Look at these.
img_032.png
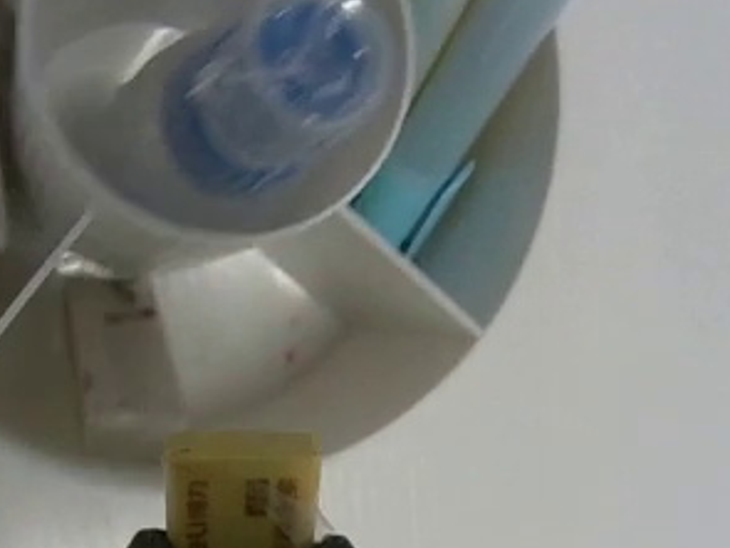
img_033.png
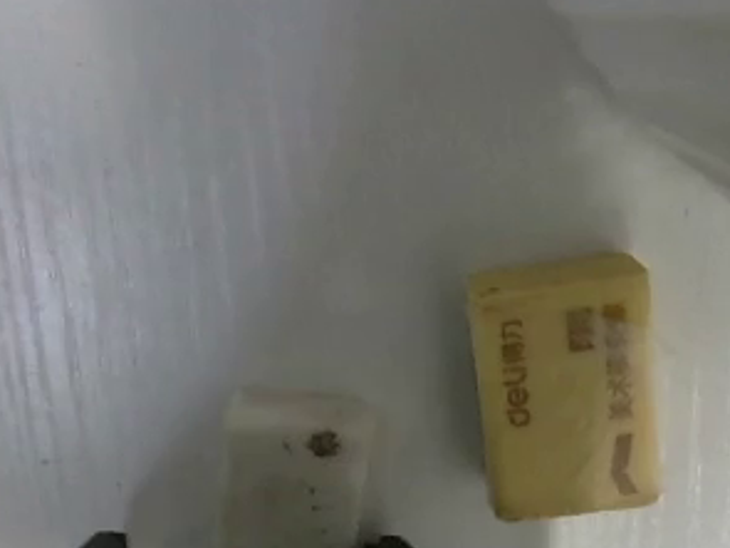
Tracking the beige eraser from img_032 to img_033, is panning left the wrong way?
Yes

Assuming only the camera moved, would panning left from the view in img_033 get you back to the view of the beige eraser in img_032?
No

